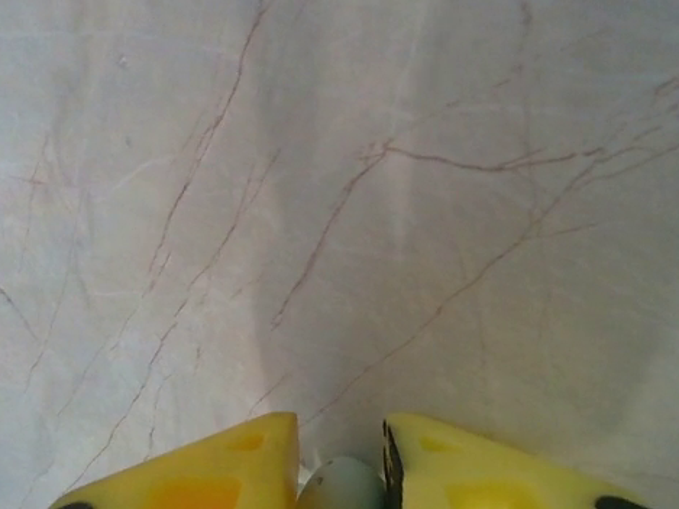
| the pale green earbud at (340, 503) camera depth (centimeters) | 9.2 |
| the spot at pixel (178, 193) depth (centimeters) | 9.9 |
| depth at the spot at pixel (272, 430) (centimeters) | 8.3 |
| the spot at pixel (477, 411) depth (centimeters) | 8.6 |
